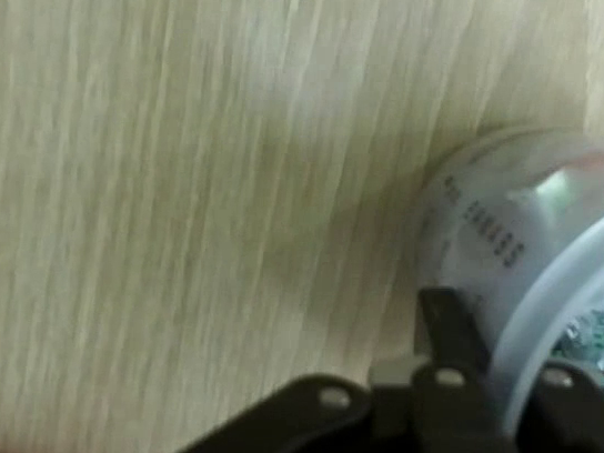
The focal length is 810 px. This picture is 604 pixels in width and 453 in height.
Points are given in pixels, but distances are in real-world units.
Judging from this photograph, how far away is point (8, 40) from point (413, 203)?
0.114 meters

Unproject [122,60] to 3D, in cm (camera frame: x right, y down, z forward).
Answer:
(-4.5, -4.2, 20.6)

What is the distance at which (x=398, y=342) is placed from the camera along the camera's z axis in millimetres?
240

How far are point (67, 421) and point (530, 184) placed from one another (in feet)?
0.483

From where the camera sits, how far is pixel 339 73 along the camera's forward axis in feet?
0.712

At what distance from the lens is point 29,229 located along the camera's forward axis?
0.704ft

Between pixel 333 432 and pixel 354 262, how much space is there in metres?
0.121

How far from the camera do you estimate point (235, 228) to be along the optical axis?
22.3 centimetres

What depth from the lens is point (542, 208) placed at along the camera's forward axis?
14.5cm

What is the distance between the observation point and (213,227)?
222 mm

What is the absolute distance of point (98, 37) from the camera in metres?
0.203

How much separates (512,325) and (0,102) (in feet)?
0.458

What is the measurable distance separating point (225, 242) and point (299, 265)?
0.072ft

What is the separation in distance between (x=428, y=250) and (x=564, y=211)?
0.205ft

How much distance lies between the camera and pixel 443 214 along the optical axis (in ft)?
0.634

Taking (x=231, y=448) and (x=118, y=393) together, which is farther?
(x=118, y=393)

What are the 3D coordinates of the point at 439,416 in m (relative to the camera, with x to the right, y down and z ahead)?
(0.019, 0.027, 0.112)

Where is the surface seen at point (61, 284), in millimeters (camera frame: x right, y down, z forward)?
(-65, 16, 220)

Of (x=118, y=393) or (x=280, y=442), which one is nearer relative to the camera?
(x=280, y=442)

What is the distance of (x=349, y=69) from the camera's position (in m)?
0.217

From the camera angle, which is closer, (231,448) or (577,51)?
(231,448)
